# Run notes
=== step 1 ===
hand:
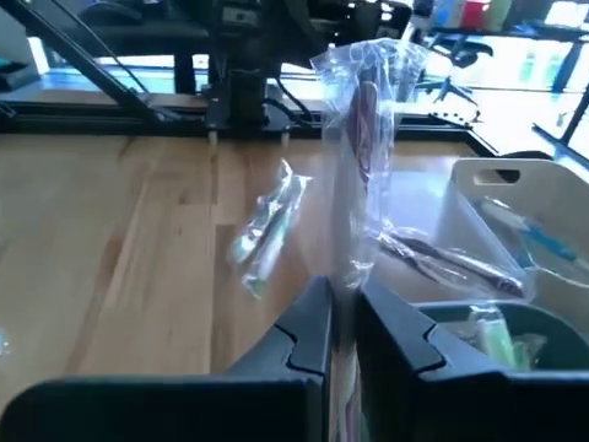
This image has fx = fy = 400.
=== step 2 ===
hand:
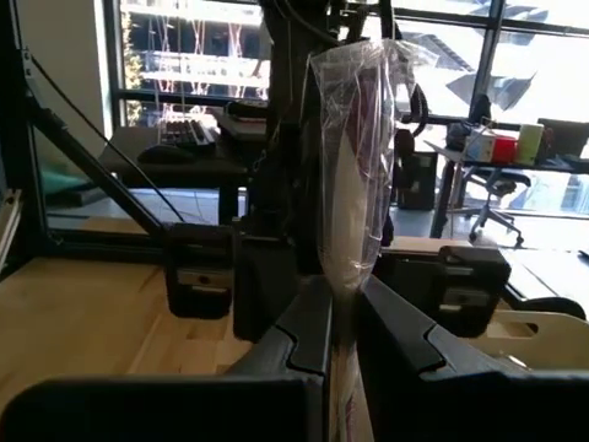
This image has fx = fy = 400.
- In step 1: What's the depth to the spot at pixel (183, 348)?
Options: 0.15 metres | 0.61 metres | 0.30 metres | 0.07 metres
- 0.30 metres
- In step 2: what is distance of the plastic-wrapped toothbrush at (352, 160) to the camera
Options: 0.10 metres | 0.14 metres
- 0.10 metres
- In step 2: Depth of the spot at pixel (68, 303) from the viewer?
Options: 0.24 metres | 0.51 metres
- 0.51 metres
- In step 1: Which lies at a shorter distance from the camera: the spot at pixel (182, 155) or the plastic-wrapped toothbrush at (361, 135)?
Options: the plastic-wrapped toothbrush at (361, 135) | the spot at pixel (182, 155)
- the plastic-wrapped toothbrush at (361, 135)
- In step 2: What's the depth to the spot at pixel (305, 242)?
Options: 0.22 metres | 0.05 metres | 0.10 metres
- 0.22 metres
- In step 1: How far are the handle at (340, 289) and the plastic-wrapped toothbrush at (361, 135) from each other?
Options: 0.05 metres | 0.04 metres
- 0.04 metres
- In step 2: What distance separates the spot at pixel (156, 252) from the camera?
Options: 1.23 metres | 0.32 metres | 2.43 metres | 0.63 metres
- 0.63 metres
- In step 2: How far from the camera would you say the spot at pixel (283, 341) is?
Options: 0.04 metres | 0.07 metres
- 0.07 metres
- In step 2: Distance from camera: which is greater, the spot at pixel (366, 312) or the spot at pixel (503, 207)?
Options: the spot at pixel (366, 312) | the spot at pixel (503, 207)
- the spot at pixel (503, 207)
